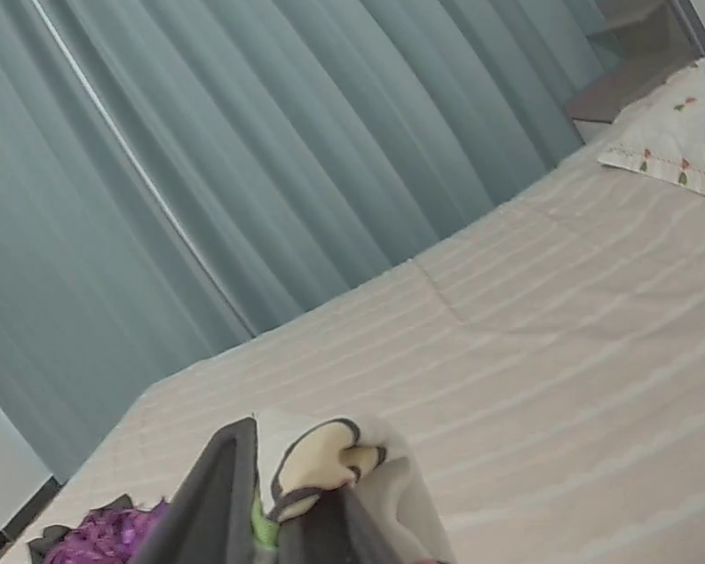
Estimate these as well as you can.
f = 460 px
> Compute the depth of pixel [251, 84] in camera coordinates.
4.4 feet
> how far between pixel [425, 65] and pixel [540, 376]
3.4 feet
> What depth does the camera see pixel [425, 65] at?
4.2 feet
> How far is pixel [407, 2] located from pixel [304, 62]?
1.2 feet
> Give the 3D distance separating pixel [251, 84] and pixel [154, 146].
1.4 feet
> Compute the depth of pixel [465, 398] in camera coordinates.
2.1 feet
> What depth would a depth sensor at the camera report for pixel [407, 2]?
4.0 feet
